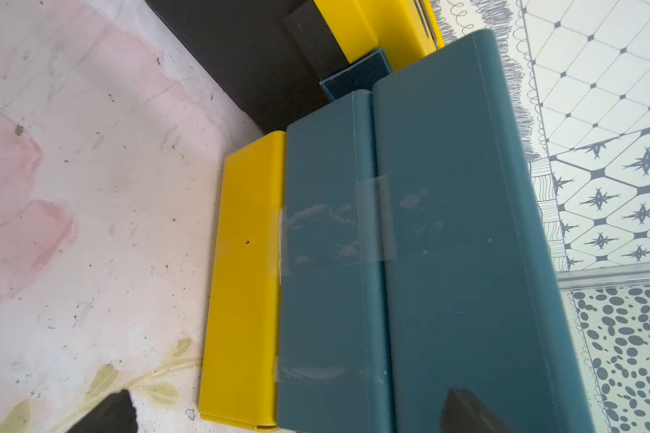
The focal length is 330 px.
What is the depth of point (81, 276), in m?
0.205
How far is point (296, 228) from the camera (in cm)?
23.2
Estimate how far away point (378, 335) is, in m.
0.176
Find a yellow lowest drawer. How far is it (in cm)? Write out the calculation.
Pixel: (241, 343)
Opposite edges: (237, 426), (246, 146)
Apparent size = √((246 − 237)² + (426 − 146)²) = 280 px
Real size ≈ 20.2 cm
Distance = focal length × real size / apparent size = 330 × 20.2 / 280 = 23.8 cm
